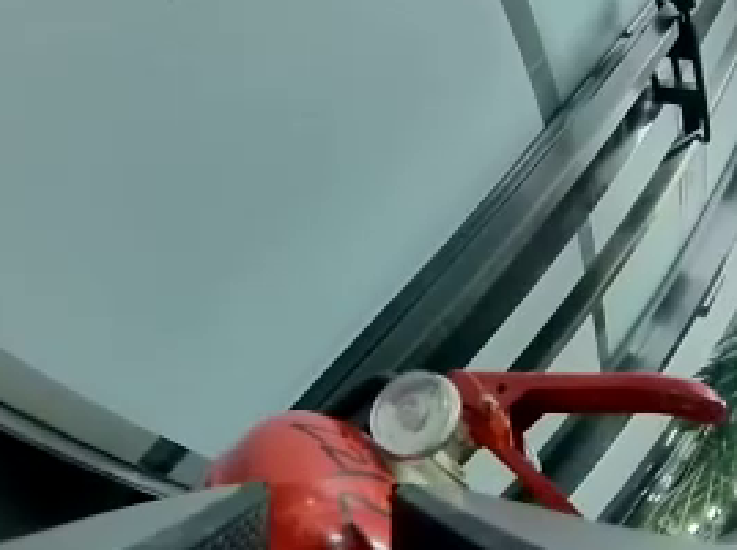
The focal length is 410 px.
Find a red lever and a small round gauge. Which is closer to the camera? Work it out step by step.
Red lever: at (620, 398), depth: about 12.0 cm
Small round gauge: at (415, 414), depth: about 14.5 cm
Compare the depths: 12.0 < 14.5
Answer: red lever
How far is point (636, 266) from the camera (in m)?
0.85
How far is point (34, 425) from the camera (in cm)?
31.9
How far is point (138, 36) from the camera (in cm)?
24.7
